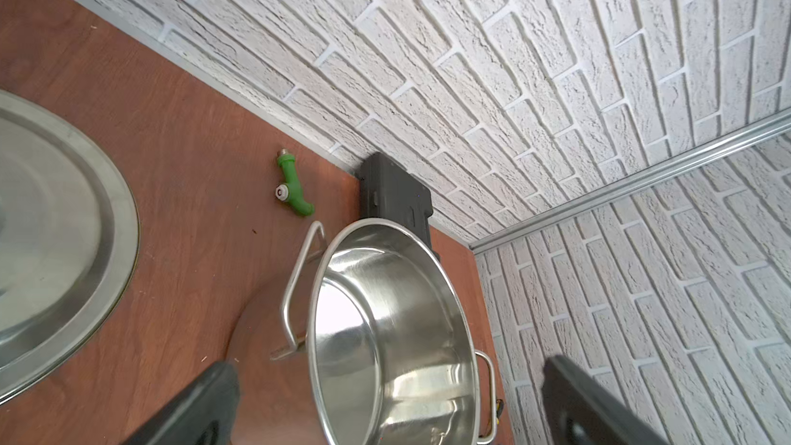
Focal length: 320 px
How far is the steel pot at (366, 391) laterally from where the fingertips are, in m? 0.039 metres to the left
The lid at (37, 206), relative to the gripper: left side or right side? Left
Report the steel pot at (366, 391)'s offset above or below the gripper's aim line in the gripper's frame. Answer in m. 0.370 metres down
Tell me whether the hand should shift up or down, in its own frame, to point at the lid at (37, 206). Down
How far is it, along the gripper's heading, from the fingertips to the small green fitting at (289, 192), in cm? 36.3 centimetres
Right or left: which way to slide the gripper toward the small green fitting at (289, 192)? Left
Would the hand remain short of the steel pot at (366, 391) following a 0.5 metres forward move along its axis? No
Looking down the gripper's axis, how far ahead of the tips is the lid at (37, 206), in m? 0.180 metres
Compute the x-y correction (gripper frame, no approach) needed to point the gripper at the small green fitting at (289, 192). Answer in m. 0.154 metres to the left / 0.138 metres down
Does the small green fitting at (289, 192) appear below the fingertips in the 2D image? No
